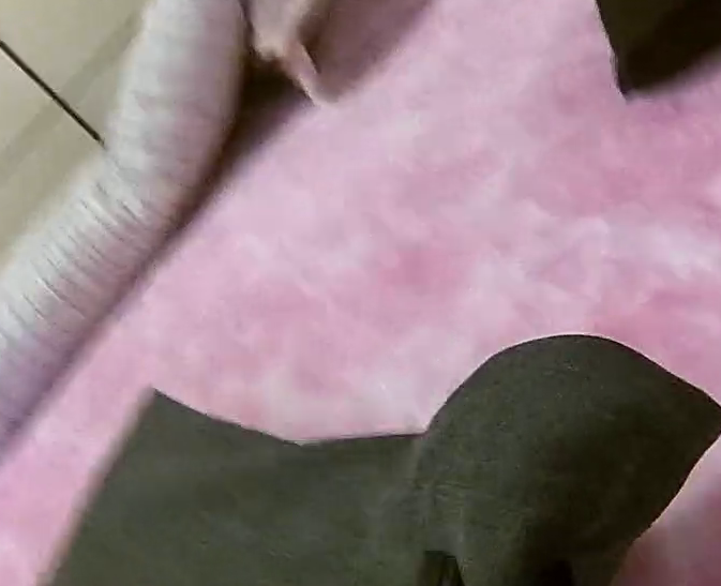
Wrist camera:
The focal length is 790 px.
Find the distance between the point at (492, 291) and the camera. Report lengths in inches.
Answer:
14.1in
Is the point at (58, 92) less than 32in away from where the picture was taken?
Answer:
No
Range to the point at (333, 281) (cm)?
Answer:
50.2cm
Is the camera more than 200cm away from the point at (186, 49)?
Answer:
No
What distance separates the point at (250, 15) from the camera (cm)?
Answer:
84.4cm
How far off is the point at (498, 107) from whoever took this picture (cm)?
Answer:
50.5cm
